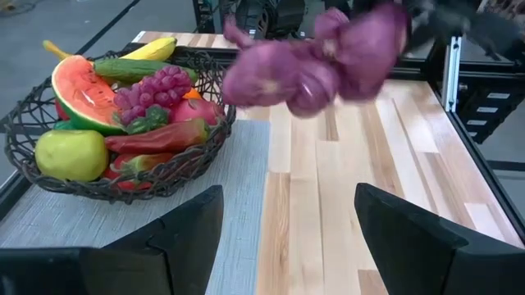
sideways alignment to the watermelon slice at pixel column 78, row 90 ... left by 26.2 cm
left-right and up-down from the gripper axis to the cucumber at pixel column 134, row 70 ... left by 20.9 cm, up by 3.3 cm
the yellow-green apple at pixel column 70, row 154 side-to-side offset from the fingertips ... left by 23.7 cm
finger-to-yellow banana at pixel column 160, row 49 gap ... 44.3 cm
the yellow-green apple at pixel column 70, row 154 depth along approach from the gripper tips ... 18.8 cm
fingertip approach offset of the watermelon slice at pixel column 78, row 90 ... 26.2 cm
